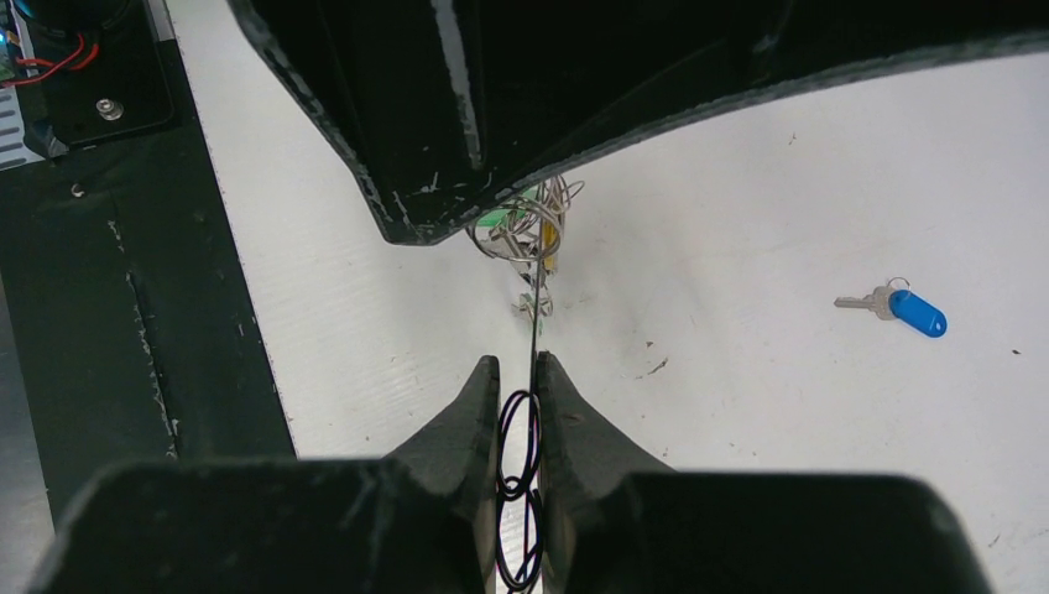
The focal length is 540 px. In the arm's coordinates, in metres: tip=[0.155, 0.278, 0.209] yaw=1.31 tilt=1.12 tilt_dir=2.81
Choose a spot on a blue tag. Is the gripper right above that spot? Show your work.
Blue tag: at (908, 306)
Spot straight below the gripper: (480, 401)
Offset right in the picture ≈ 0.307 m
Offset up in the picture ≈ 0.067 m
Picture right, in the arm's axes = (cos(yaw), sin(yaw)) = (cos(1.31), sin(1.31)) = (0.258, 0.966)
Picture up, in the arm's axes = (-sin(yaw), cos(yaw)) = (-0.966, 0.258)
Move = offset right × picture right + offset up × picture up = 0.307 × (0.258, 0.966) + 0.067 × (-0.966, 0.258) = (0.014, 0.314) m
Goal = tip + move = (0.155, 0.278) + (0.014, 0.314) = (0.169, 0.592) m
Length of the move = √(0.014² + 0.314²) = 0.314 m
Lined up (within 0.02 m)? 0.314 ≥ 0.02, so no
